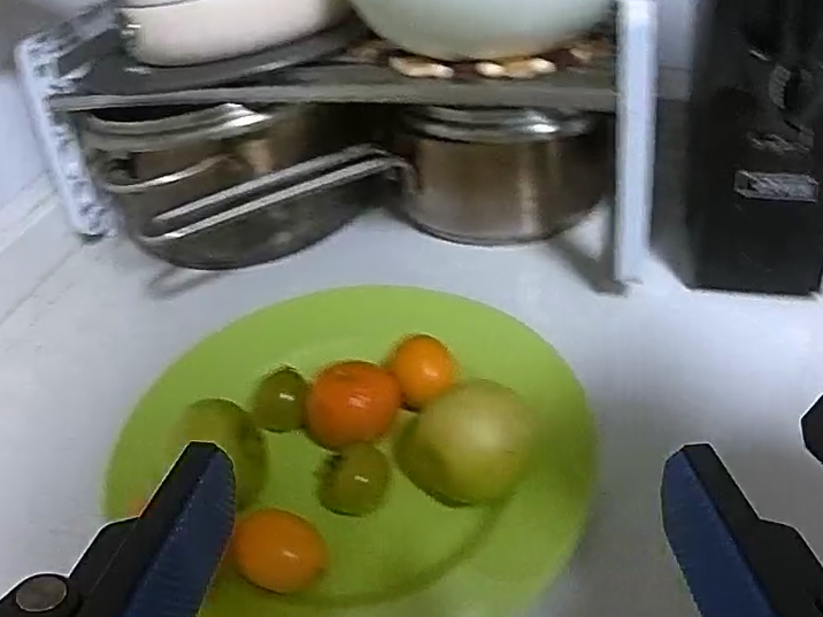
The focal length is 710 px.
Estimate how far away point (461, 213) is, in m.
0.44
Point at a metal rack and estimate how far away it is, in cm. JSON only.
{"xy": [340, 81], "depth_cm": 36.3}
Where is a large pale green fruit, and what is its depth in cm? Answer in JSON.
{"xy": [468, 439], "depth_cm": 26.4}
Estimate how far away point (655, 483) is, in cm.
29.0
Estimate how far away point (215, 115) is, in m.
0.38
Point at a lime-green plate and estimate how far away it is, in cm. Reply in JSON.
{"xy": [524, 592], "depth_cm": 23.5}
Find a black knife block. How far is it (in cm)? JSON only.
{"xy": [783, 109], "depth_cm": 32.7}
